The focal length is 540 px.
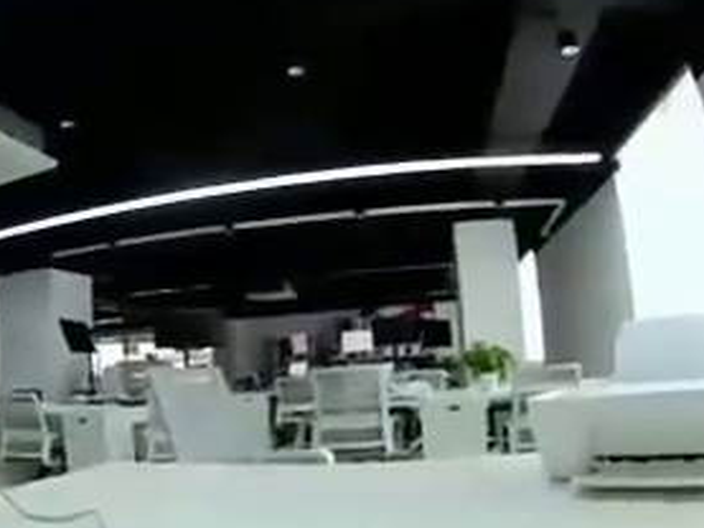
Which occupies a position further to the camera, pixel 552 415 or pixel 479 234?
pixel 479 234

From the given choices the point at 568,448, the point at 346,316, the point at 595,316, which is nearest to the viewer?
the point at 568,448

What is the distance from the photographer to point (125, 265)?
5464 millimetres

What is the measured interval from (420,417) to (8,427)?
304.2 centimetres

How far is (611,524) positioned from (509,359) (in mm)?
3393

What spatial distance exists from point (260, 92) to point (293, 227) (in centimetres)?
243.9

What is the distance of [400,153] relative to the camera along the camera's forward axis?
14.379ft

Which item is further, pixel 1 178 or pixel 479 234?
pixel 479 234

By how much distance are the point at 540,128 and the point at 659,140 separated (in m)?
0.97

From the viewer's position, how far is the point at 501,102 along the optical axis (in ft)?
11.82

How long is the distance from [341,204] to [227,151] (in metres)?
1.65

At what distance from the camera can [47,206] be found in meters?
4.46

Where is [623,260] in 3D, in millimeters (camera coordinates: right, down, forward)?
(2434, -103, 4363)

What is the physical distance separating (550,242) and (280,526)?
631.9 centimetres

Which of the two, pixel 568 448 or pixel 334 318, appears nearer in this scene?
pixel 568 448

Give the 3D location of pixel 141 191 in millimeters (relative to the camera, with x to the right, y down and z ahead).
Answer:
(-1872, -692, 4536)

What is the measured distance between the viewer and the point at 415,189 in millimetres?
5316

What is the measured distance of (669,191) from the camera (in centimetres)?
343.7

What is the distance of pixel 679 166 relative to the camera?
3252 mm

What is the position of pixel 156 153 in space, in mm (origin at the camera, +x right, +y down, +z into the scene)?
(-1487, -891, 3903)

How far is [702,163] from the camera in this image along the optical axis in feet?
9.65

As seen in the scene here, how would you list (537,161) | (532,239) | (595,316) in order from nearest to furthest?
1. (537,161)
2. (595,316)
3. (532,239)

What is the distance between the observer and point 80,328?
4.56 metres
